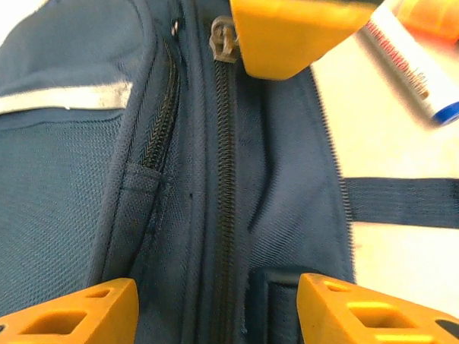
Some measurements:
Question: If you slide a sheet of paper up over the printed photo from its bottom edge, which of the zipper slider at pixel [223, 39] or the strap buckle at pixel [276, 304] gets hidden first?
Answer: the strap buckle

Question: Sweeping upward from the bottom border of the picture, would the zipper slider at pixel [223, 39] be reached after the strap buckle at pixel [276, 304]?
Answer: yes

